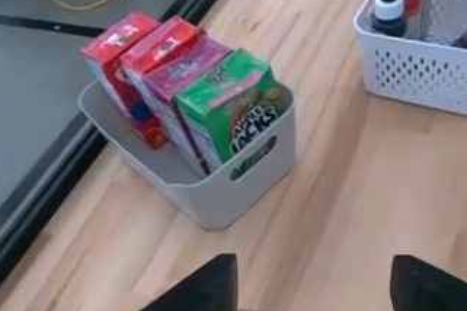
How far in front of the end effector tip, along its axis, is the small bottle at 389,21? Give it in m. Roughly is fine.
Something like 0.39 meters.
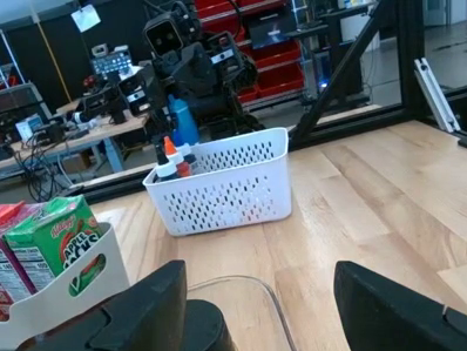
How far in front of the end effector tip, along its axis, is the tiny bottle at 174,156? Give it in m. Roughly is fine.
Something like 0.43 meters.
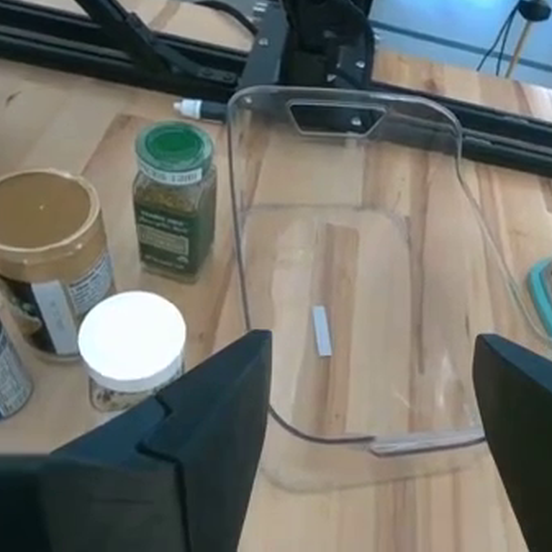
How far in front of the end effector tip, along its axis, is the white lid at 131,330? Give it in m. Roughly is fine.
Something like 0.11 meters.
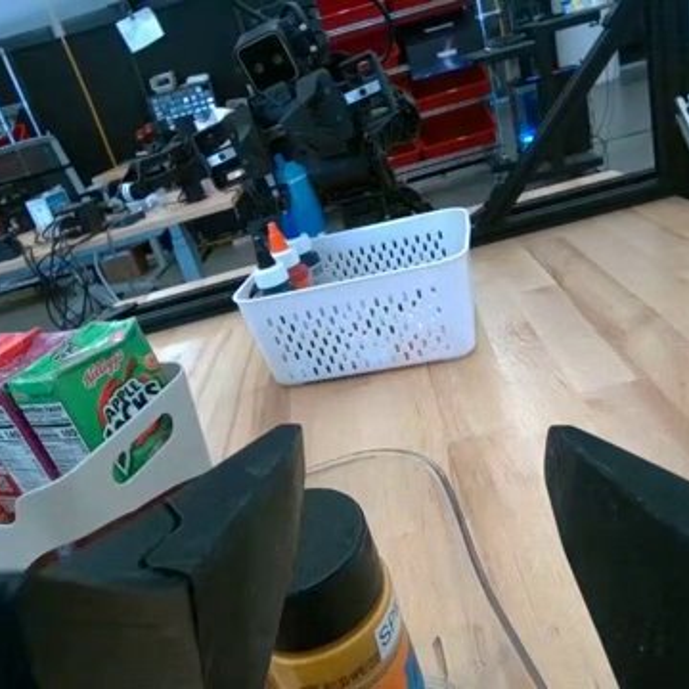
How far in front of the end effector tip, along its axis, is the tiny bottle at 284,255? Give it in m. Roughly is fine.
Something like 0.43 meters.
